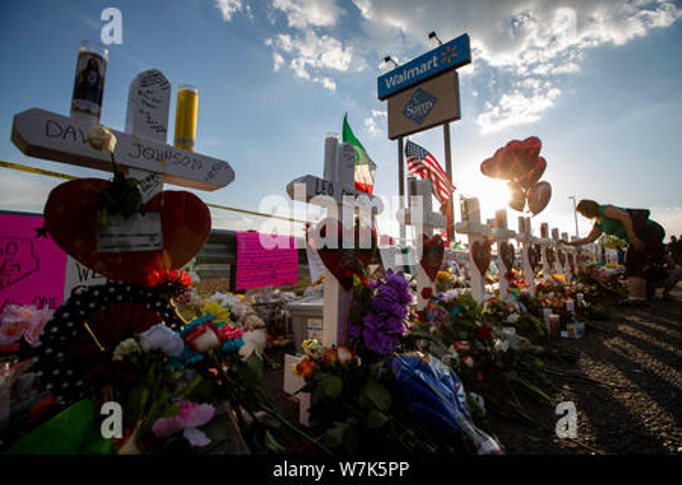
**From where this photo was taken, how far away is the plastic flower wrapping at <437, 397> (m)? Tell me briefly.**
From the viewpoint of this photo, the plastic flower wrapping at <437, 397> is 0.822 meters away.

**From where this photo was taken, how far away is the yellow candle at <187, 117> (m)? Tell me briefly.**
From the viewpoint of this photo, the yellow candle at <187, 117> is 0.939 meters away.

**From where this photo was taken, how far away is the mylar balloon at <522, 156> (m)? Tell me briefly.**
From the viewpoint of this photo, the mylar balloon at <522, 156> is 2.656 meters away.

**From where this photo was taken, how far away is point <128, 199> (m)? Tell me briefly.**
From the viewpoint of this photo, point <128, 199> is 0.735 meters away.

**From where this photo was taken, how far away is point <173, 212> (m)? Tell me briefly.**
From the viewpoint of this photo, point <173, 212> is 0.811 meters away.

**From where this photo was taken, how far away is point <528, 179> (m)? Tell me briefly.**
From the viewpoint of this photo, point <528, 179> is 2.717 meters away.

